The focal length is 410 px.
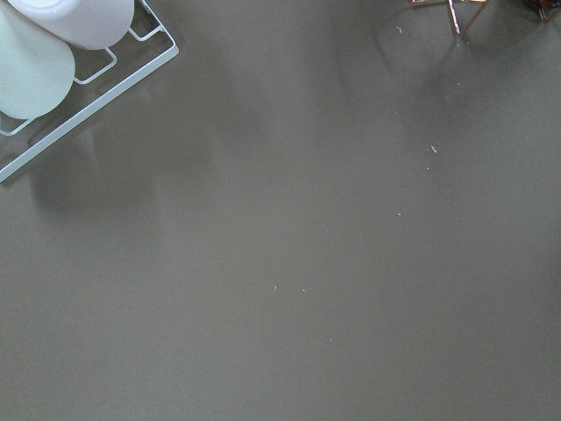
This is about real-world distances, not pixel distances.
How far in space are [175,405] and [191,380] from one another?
0.03 meters

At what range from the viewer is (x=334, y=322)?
378 millimetres

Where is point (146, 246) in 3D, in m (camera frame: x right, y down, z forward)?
(-0.129, 0.032, 0.392)

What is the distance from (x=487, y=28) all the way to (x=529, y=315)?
0.28 meters

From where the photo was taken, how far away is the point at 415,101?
0.40 m

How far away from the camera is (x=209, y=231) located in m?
0.39

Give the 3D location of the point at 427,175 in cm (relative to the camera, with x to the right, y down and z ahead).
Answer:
(14.1, -3.6, 39.3)

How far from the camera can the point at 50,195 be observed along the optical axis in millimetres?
401

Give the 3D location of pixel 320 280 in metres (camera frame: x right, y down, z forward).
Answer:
(0.037, 0.063, 0.383)

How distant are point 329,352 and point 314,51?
29.4 centimetres

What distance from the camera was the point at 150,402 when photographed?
0.37 meters

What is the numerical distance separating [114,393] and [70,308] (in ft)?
0.29

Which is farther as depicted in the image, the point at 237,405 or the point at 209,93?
the point at 209,93

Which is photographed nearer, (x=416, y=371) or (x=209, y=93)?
(x=416, y=371)

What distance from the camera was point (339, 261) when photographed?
0.39 meters

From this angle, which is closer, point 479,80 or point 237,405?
point 237,405

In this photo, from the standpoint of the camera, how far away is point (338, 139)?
40.0 centimetres

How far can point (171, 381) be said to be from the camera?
375mm

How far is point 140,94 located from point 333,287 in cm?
27.0

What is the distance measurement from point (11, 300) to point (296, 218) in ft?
0.93

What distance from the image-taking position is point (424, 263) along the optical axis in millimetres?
383
